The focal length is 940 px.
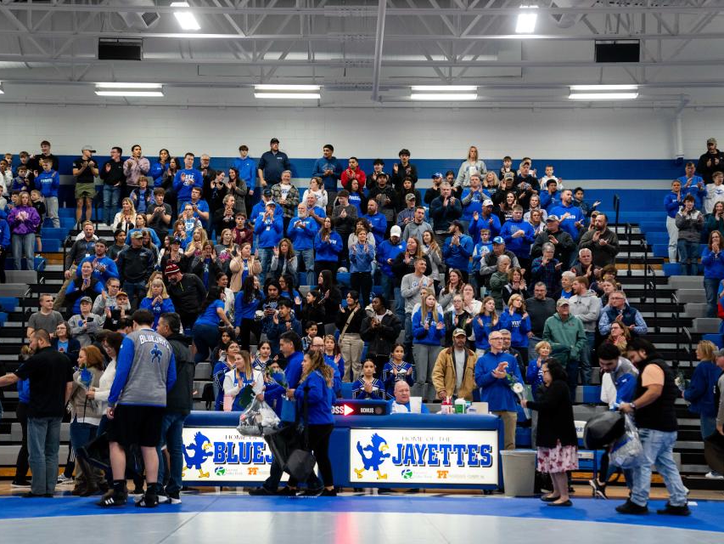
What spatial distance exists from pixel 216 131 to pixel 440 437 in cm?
1599

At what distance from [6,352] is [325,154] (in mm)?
8505

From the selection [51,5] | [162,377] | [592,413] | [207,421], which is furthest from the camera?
[51,5]

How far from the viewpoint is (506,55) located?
24.5m

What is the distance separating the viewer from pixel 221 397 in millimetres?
13422

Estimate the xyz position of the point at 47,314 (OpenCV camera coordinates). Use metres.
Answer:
(-5.10, 0.70, 15.26)

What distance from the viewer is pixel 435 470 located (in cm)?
1179

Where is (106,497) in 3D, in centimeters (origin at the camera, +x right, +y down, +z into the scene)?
(-260, 229, 956)

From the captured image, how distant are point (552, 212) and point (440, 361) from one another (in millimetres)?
6388

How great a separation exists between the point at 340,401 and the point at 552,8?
9.89m

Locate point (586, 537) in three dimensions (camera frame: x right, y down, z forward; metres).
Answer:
(1.94, 2.29, 8.13)

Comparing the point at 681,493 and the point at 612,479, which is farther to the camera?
the point at 612,479

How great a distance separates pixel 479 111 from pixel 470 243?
901 centimetres

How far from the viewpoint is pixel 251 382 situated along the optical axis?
1307 centimetres

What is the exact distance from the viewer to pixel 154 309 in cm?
1521

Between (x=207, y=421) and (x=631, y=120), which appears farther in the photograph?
(x=631, y=120)

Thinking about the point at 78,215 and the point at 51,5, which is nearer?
the point at 51,5

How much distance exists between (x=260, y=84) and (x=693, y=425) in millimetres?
12176

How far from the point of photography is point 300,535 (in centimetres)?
794

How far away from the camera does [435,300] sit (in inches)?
595

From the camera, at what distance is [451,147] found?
84.2ft

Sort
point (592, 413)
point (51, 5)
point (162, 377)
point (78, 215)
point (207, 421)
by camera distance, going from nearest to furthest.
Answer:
point (162, 377), point (207, 421), point (592, 413), point (51, 5), point (78, 215)

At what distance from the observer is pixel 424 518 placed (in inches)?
360
